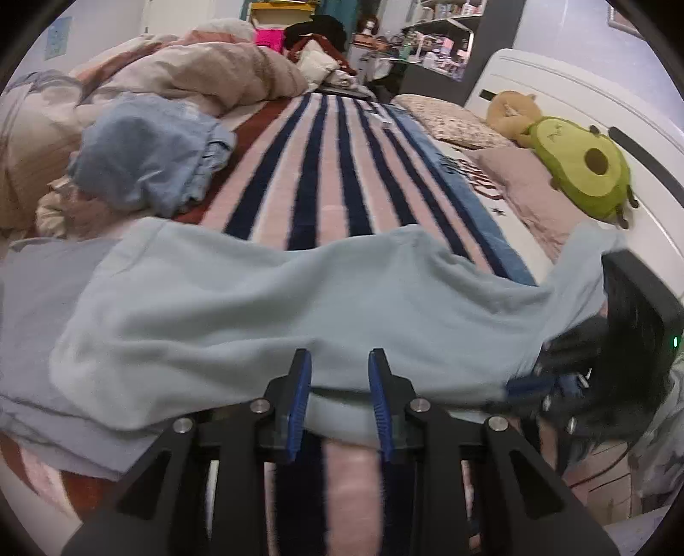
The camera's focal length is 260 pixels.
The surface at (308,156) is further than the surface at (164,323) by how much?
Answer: 12.5 inches behind.
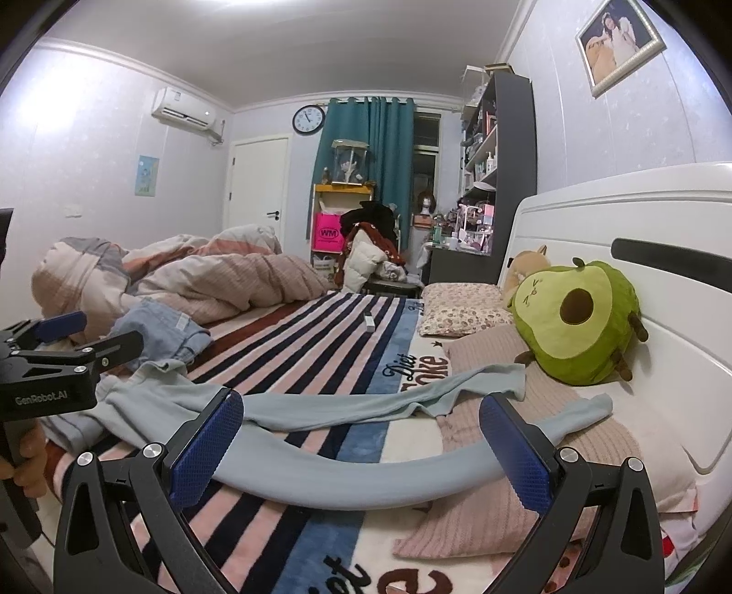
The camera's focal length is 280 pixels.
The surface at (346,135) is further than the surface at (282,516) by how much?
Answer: 96.4 inches behind.
